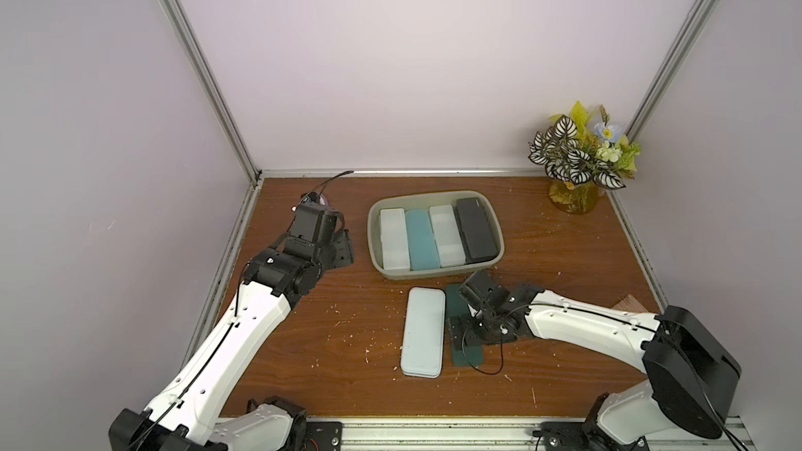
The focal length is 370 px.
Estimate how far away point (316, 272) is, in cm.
56.0
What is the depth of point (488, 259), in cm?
96.0
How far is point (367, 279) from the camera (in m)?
0.991
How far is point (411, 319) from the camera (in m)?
0.890
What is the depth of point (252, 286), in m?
0.499
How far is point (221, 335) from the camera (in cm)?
45.4
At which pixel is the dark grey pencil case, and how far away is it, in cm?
(479, 241), 101.0 cm
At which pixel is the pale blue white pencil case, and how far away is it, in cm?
(424, 312), 90.3 cm
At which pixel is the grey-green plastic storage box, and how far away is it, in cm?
(446, 231), 105.6 cm
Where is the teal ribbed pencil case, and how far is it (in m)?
(422, 246), 1.035 m
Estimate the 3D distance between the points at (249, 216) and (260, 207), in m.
0.044
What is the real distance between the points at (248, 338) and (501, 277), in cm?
69.3
